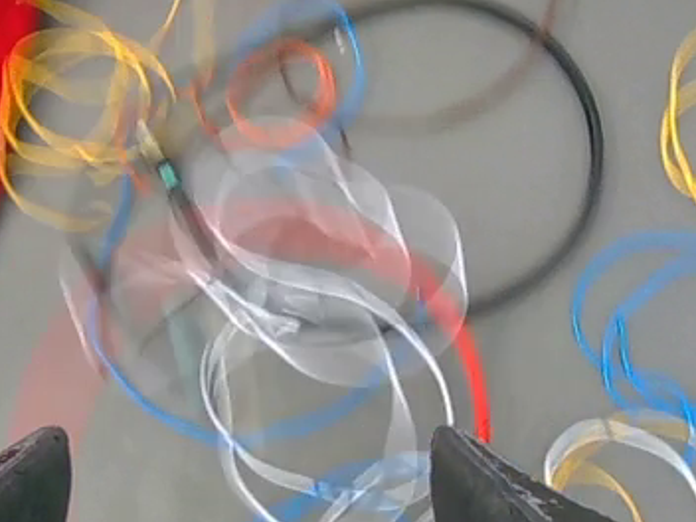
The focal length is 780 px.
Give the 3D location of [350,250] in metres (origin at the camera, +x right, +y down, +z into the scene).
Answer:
(0.001, -0.005, 0.444)

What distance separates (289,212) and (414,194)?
73 millimetres

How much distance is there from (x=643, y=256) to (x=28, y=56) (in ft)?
1.390

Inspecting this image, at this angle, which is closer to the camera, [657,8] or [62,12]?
[657,8]

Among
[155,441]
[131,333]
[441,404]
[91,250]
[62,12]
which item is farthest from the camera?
[62,12]

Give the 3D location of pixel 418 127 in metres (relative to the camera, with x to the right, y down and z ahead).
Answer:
(0.040, -0.076, 0.466)

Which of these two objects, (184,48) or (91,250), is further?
(184,48)

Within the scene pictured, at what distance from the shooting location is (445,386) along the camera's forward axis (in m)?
0.401

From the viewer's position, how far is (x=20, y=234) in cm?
50.5

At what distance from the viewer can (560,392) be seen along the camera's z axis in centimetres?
38.7

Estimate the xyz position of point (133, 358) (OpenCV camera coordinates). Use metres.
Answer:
(-0.128, 0.058, 0.449)

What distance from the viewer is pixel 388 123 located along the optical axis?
1.548ft

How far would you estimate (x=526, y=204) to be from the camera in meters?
0.431

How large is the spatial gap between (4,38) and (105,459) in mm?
302

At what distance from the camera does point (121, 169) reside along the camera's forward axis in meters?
0.506

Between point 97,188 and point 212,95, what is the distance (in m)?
0.097

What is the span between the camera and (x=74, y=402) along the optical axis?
447 millimetres

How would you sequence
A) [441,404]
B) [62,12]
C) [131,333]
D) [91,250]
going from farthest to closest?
1. [62,12]
2. [91,250]
3. [131,333]
4. [441,404]

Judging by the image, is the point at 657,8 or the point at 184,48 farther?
the point at 184,48

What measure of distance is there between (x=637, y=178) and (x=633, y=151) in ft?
0.054

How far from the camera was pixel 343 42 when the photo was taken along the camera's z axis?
50.3 cm

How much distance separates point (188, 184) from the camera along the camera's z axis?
488 millimetres

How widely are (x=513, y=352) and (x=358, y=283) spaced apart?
0.300ft
